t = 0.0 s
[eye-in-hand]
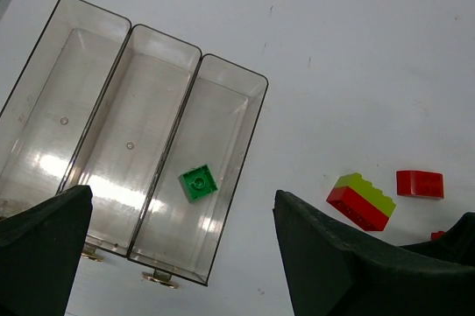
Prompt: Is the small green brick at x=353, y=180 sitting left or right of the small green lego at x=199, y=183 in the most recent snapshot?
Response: Right.

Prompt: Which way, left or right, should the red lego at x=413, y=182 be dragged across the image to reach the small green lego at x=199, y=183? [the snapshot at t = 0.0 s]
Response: Left.

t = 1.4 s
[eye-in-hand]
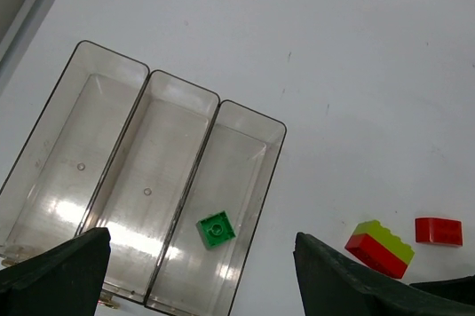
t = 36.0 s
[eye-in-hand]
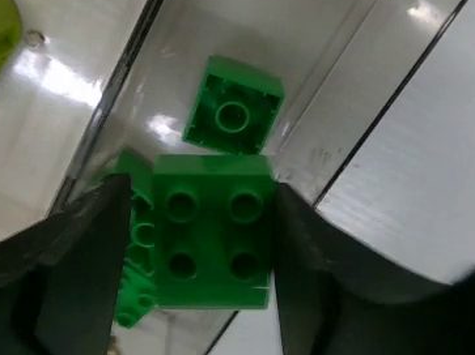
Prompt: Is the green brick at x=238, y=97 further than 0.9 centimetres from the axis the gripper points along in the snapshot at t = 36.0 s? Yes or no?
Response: Yes.

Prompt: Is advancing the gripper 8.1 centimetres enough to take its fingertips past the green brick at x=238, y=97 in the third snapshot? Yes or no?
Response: Yes.

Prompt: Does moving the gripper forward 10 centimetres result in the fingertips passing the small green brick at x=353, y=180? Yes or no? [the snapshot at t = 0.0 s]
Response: No.

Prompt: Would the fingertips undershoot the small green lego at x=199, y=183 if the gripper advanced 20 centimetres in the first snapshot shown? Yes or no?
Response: No.

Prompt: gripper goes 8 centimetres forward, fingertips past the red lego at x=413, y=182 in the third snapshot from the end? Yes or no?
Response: No.

